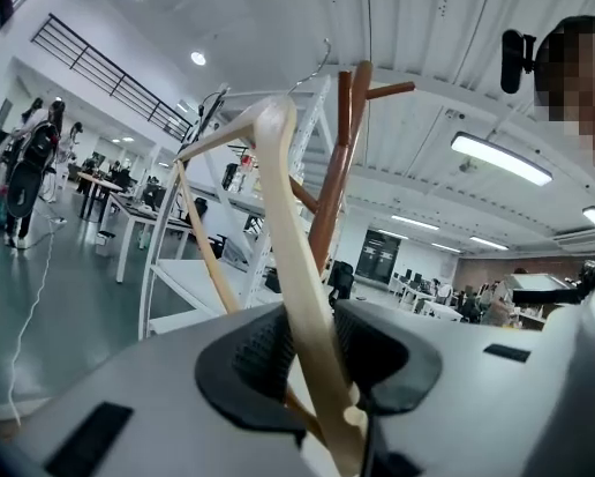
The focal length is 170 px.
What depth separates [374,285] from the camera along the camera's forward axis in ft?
13.426

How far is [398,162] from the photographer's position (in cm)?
229.7

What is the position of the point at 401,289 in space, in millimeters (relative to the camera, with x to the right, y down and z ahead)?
(2566, 1329, 3868)

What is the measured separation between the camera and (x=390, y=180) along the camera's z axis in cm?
272.2

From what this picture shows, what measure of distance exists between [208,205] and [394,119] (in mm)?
4600

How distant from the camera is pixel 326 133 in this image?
68.4 cm

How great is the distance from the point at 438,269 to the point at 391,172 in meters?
2.972

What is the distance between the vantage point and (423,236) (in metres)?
3.628

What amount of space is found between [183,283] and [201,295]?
10.9 centimetres

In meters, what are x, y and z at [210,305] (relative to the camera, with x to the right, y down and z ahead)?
(-0.330, 0.257, 0.623)

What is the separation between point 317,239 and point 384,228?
4.306 m

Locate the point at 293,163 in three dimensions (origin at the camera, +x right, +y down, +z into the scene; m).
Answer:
(-0.016, -0.236, 0.519)

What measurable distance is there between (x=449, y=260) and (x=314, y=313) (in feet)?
17.227

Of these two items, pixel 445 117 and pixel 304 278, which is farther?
pixel 445 117

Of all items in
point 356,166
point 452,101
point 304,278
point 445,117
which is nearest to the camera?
point 304,278

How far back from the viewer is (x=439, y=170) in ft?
6.527

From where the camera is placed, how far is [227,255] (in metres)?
1.189

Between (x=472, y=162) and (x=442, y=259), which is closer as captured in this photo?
(x=472, y=162)

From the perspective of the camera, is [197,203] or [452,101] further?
[197,203]

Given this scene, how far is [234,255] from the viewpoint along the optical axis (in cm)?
116.7

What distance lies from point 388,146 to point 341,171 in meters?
2.477

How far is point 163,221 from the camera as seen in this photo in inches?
28.08

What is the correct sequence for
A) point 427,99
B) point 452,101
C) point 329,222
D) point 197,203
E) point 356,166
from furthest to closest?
point 197,203 > point 356,166 > point 427,99 > point 452,101 > point 329,222
